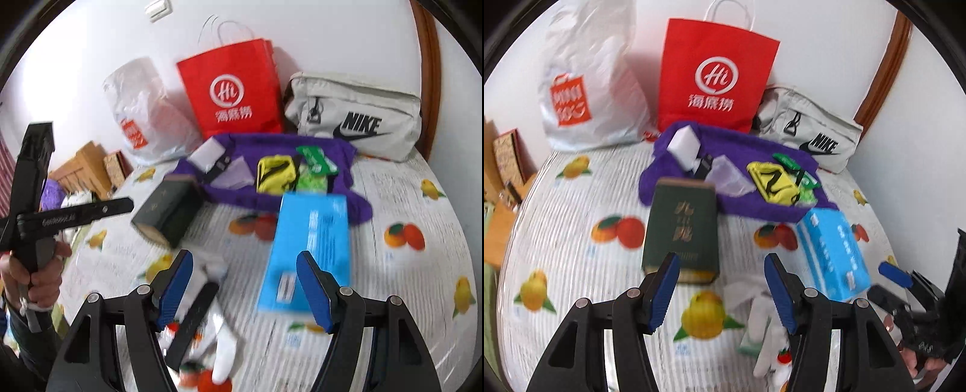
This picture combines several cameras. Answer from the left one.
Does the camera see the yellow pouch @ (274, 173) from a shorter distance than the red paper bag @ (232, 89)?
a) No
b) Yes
b
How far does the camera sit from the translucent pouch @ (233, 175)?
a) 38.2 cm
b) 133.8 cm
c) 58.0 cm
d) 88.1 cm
a
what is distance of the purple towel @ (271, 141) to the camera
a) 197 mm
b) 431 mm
b
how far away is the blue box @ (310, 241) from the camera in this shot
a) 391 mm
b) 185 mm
b
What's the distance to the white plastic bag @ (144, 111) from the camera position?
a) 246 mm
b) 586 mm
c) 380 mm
c
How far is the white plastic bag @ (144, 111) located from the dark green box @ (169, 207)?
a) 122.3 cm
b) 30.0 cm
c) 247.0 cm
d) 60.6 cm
b
